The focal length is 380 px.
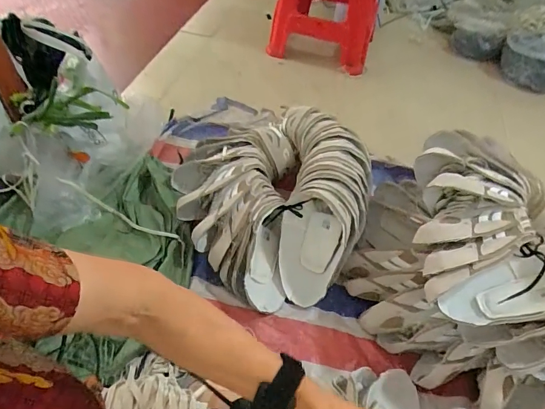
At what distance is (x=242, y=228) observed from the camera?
806 mm

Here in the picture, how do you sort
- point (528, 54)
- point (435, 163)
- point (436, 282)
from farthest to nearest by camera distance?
point (528, 54) → point (435, 163) → point (436, 282)

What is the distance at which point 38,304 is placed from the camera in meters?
0.25

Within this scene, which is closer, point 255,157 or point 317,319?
point 317,319

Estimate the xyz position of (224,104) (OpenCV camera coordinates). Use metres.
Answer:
(-0.154, -0.325, 1.218)

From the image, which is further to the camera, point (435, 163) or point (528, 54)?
point (528, 54)

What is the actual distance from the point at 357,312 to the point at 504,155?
2.046 feet

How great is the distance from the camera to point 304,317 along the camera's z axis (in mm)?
801

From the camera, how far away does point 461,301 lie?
0.69 metres

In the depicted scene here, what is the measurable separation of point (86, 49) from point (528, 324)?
1.11m

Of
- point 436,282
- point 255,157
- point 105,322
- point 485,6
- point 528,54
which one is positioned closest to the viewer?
point 105,322

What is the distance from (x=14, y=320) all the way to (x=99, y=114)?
569 mm

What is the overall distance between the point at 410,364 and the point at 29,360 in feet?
2.38

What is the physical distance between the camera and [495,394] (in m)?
0.65

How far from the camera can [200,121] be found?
3.892ft

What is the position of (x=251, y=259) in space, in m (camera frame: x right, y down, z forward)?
(-0.045, 0.116, 0.786)

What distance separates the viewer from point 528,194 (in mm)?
783

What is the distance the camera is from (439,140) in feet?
2.69

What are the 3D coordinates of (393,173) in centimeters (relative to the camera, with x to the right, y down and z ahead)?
(35.0, -9.0, 108.7)

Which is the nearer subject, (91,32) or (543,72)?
(543,72)

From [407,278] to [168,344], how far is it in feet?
1.84

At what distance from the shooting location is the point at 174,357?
1.105 feet
